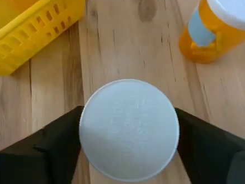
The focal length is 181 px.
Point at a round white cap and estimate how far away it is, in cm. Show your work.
Location: (129, 129)
Edge pixels: (79, 130), (179, 130)
Apparent span = 179 - 79 = 100 px
Physical span ≈ 4.5 cm
Depth = focal length · physical span / apparent span = 181 · 4.5 / 100 = 8.1 cm
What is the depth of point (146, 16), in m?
0.17
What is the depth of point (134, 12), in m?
0.17
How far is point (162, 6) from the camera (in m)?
0.17
